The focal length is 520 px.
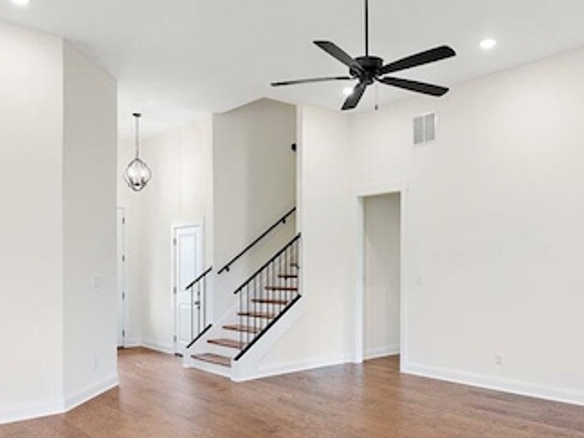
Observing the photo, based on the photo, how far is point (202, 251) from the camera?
8.17 m

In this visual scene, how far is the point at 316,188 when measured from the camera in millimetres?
7256

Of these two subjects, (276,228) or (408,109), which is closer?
(408,109)

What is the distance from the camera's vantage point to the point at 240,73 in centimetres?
618

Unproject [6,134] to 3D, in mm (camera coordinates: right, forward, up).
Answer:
(-2530, 4892, 727)

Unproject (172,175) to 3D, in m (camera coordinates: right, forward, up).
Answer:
(-2.00, 9.04, 0.69)

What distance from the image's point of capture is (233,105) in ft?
24.6

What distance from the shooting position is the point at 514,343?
5.48 m

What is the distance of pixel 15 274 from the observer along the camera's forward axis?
189 inches

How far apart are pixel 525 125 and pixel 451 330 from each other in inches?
98.4

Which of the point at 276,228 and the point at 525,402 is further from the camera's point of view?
the point at 276,228

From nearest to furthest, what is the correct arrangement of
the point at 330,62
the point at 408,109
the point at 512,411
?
the point at 512,411, the point at 330,62, the point at 408,109

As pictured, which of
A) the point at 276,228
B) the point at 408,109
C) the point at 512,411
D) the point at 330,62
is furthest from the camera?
the point at 276,228

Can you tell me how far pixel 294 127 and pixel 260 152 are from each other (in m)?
0.85

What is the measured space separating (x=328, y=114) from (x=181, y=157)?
278 centimetres

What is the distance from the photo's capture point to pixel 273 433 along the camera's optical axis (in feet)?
13.8

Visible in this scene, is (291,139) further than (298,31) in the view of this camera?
Yes

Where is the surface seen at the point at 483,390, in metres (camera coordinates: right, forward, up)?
(2.17, 5.56, -1.94)

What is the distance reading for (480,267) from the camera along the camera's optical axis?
5894 millimetres

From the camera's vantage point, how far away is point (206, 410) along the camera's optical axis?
500 centimetres

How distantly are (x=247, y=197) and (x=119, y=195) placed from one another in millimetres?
2731

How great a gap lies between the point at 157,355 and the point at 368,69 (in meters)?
6.04

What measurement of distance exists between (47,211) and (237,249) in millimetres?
3435
